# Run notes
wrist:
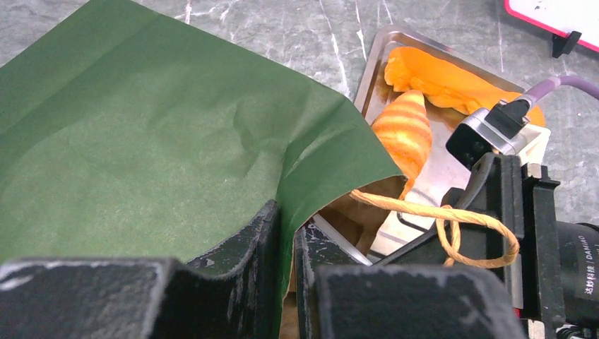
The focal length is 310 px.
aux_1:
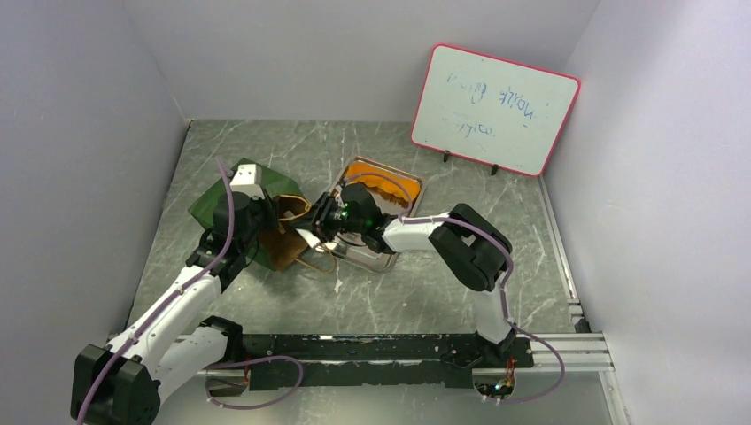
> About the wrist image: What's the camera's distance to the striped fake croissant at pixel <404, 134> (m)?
0.312 meters
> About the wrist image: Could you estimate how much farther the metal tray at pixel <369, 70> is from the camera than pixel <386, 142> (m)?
0.068 meters
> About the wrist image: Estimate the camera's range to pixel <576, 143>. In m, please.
0.427 meters
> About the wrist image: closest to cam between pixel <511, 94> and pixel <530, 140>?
Pixel <530, 140>
